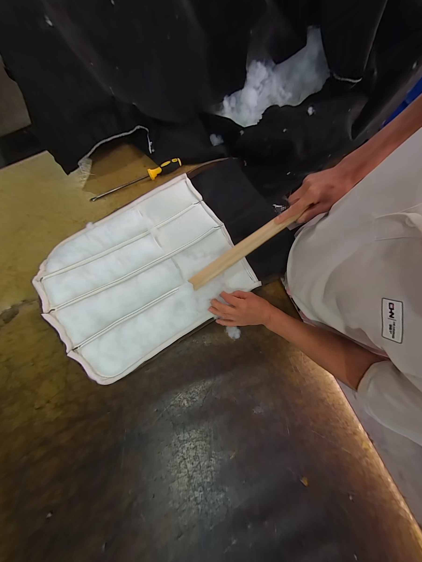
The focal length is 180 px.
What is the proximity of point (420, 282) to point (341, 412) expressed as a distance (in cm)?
45.0

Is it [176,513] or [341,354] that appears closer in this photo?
[341,354]

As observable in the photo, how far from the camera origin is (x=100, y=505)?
1.365 feet

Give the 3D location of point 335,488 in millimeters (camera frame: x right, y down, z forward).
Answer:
(289, 482, 424)

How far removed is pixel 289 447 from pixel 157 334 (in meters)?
0.413

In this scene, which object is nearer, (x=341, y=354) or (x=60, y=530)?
(x=341, y=354)

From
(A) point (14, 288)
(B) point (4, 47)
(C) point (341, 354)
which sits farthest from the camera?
(A) point (14, 288)

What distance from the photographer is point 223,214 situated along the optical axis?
0.530 metres

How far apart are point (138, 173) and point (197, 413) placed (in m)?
0.721

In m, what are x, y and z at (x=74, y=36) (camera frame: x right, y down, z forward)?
(-0.345, -0.619, 0.462)

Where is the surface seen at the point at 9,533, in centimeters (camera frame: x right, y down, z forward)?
(-44.9, 56.4, 40.8)

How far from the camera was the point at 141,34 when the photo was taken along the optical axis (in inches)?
19.89

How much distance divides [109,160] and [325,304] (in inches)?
29.41

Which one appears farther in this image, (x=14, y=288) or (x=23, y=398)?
(x=14, y=288)

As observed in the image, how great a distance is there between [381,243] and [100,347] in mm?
535

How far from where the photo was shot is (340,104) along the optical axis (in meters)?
0.518

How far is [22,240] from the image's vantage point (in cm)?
55.0

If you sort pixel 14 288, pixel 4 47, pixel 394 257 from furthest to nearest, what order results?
pixel 14 288
pixel 4 47
pixel 394 257

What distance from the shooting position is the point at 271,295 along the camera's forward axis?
1.660 feet

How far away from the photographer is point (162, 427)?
0.444m

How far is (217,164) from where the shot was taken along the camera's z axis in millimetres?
577

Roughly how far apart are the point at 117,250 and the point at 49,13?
21.99 inches

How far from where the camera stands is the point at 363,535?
0.412 m
